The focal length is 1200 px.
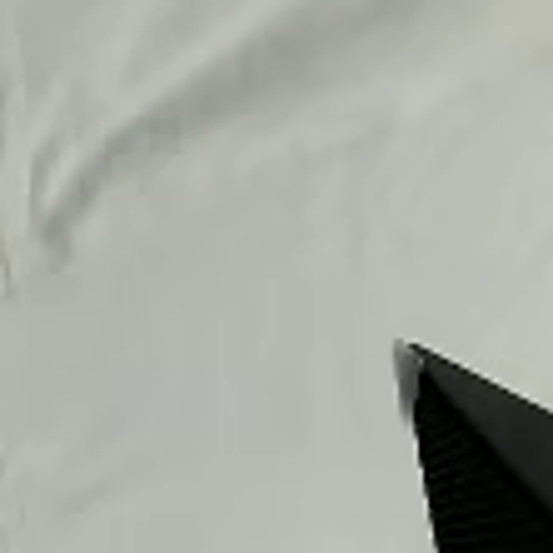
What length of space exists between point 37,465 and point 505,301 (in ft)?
0.679

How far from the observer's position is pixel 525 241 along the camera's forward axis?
0.442 metres

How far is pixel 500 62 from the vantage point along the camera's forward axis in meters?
0.376

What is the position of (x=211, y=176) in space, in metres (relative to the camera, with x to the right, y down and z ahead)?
(-0.017, -0.026, 0.308)

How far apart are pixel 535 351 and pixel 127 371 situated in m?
0.222

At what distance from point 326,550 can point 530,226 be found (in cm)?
13.9

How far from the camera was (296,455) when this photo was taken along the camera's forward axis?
0.402m

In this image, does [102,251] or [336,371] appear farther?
[336,371]

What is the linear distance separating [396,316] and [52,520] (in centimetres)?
13.7

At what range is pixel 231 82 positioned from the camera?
0.972 feet

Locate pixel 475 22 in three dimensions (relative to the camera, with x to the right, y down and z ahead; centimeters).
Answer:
(5.8, -7.5, 35.7)

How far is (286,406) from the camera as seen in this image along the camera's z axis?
1.257 feet

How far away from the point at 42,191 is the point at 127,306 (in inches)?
1.96

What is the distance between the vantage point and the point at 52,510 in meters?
0.326

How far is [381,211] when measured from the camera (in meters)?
0.369

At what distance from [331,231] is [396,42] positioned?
0.193 ft

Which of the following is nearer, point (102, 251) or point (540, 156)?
point (102, 251)

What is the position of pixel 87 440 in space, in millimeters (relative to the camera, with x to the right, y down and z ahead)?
(-51, 45, 323)

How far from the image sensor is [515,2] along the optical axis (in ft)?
1.203

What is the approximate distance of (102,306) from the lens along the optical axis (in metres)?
0.302

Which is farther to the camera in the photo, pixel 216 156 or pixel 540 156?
pixel 540 156
